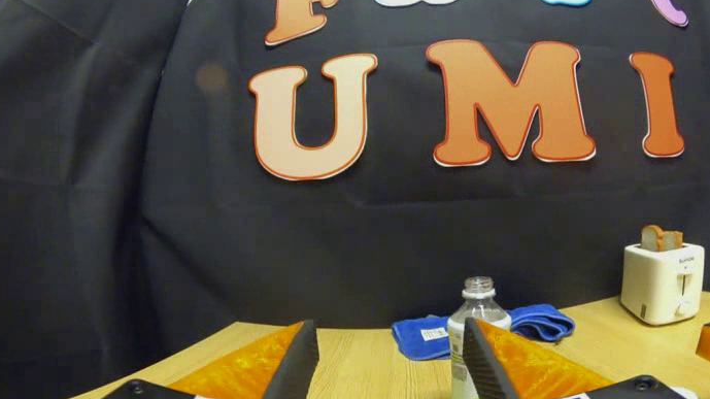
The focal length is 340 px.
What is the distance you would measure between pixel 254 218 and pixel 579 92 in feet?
2.495

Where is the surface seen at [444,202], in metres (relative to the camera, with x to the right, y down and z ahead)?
(0.170, 0.008, 0.610)

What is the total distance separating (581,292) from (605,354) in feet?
0.890

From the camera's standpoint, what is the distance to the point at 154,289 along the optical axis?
69.3 cm

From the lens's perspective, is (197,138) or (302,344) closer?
(302,344)

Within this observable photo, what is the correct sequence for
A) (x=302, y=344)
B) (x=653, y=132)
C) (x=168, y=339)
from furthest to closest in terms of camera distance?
1. (x=168, y=339)
2. (x=653, y=132)
3. (x=302, y=344)

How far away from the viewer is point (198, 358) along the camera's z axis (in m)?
0.477

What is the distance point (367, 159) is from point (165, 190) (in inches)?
19.34

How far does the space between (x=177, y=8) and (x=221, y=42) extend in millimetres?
323

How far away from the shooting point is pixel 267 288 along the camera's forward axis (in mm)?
675

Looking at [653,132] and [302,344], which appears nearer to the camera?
[302,344]

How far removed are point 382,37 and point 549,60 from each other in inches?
14.92

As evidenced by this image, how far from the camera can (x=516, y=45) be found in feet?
1.908

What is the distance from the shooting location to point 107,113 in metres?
0.578

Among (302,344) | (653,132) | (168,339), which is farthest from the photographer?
(168,339)

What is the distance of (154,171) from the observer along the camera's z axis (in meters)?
0.711

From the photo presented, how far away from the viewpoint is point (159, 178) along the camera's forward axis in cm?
70.6

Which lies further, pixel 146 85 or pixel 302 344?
pixel 146 85

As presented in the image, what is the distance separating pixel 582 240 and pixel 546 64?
0.436 meters

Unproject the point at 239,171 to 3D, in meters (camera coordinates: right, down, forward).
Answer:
(-0.251, -0.065, 0.681)

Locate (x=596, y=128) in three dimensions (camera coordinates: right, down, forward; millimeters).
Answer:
(504, -165, 542)

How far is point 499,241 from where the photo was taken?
611 millimetres

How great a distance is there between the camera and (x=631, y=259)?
1.664 ft
